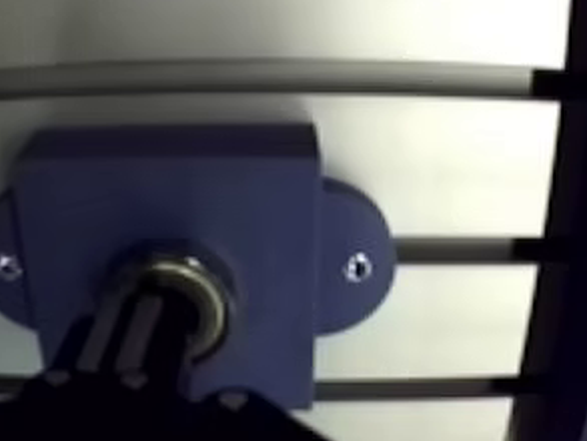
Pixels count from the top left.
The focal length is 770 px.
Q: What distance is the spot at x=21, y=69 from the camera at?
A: The camera is 8 inches from the spot at x=21, y=69.
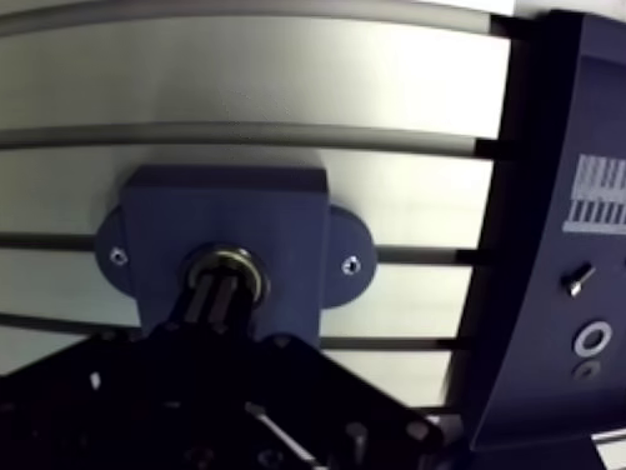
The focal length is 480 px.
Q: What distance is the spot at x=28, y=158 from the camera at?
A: The camera is 7 inches from the spot at x=28, y=158.
